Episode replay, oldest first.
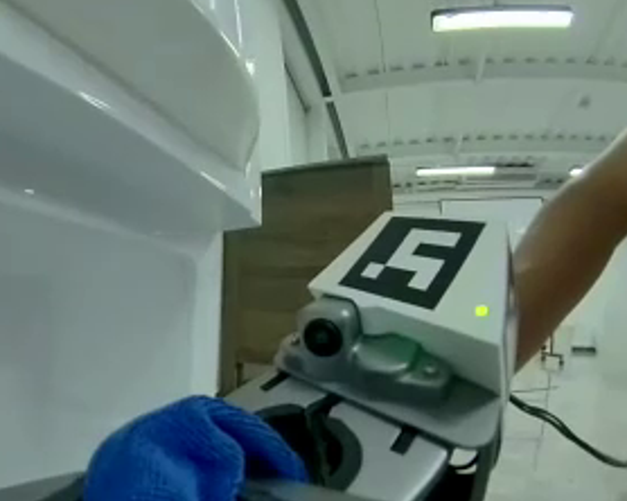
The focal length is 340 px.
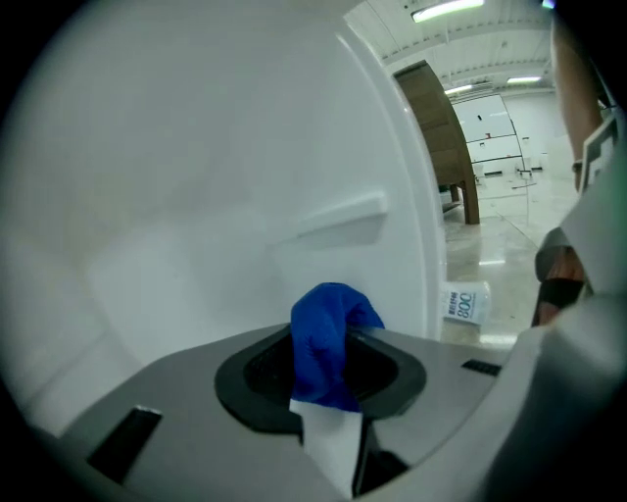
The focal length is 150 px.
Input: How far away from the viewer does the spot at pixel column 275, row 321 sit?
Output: Maybe 16.7 centimeters.
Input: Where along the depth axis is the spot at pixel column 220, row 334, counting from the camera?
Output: Estimated at 12.9 centimeters.
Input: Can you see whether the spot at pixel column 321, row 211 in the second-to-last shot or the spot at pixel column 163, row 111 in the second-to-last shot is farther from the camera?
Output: Looks like the spot at pixel column 321, row 211 in the second-to-last shot.
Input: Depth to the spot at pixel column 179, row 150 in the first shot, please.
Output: 15.6 centimeters.
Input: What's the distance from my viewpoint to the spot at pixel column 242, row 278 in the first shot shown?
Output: 96.5 centimeters, roughly.
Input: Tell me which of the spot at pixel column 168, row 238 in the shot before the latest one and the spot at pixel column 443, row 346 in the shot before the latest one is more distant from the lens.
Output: That's the spot at pixel column 168, row 238 in the shot before the latest one.
